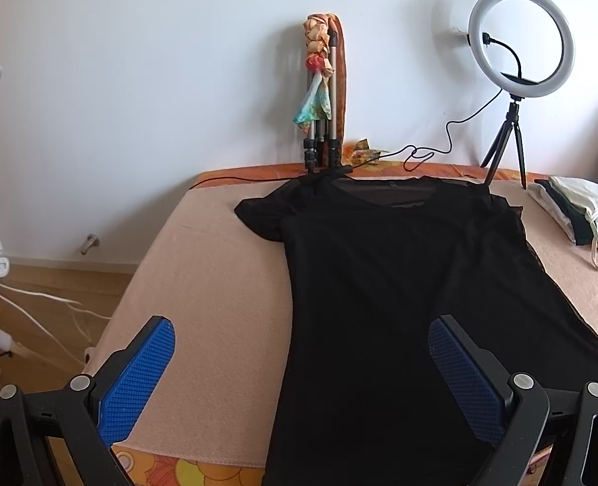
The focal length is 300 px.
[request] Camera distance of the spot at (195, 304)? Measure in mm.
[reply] 364 millimeters
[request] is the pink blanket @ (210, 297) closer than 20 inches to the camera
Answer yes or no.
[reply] Yes
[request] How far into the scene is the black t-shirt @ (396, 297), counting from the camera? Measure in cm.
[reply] 34.8 centimeters
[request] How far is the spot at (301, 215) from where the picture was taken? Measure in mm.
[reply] 492 millimeters
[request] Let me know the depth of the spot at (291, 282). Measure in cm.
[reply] 37.7 centimeters
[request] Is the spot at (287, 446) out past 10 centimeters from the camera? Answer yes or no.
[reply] Yes
